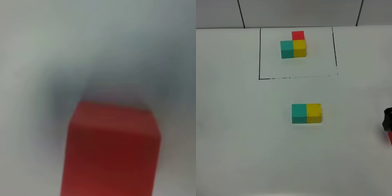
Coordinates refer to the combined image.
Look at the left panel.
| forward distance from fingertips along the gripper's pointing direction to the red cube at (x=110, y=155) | 2.1 centimeters. |
